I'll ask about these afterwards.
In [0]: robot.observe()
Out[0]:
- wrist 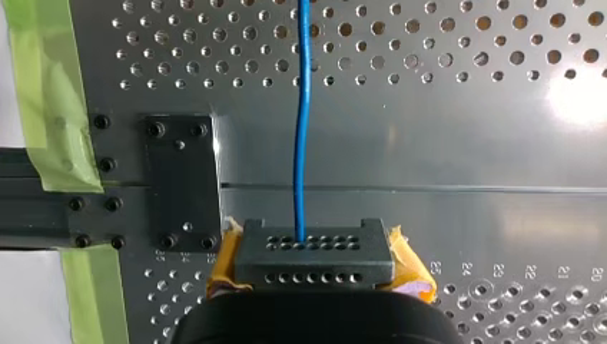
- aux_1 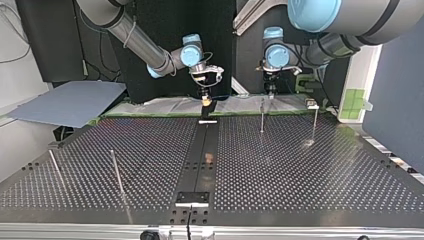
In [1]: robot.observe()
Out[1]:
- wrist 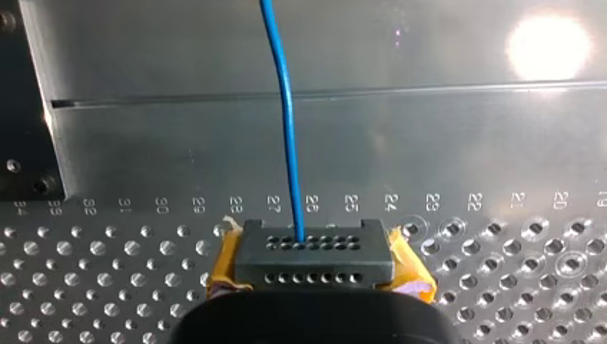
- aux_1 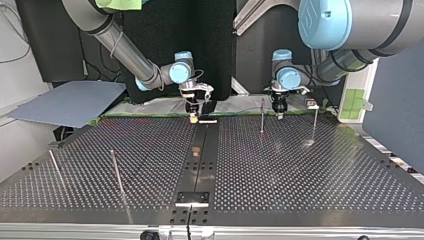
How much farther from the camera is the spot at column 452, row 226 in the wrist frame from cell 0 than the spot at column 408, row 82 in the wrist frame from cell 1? 9 cm
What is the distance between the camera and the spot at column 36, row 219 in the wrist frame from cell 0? ~34 cm
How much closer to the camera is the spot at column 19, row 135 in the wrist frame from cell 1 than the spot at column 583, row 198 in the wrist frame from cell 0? 5 cm
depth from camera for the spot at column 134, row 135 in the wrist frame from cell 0 ~30 cm
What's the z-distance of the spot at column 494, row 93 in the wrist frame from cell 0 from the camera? ~26 cm
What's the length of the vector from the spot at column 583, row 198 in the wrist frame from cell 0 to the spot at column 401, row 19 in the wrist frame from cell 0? ~16 cm
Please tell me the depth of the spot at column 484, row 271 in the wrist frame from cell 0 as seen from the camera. ~29 cm
